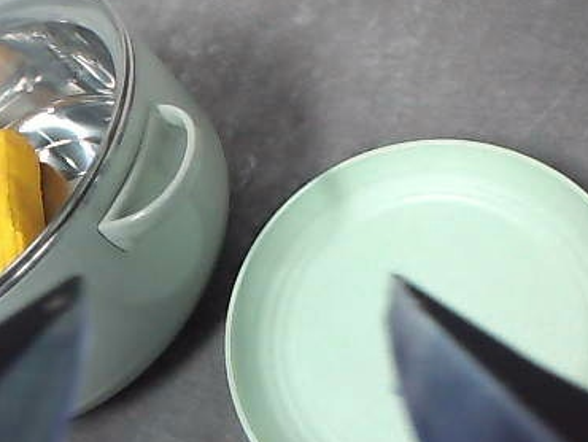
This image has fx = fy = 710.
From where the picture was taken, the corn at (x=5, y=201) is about sixteen inches away.
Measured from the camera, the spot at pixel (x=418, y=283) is fifteen inches away.
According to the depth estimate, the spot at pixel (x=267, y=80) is twenty inches from the camera.
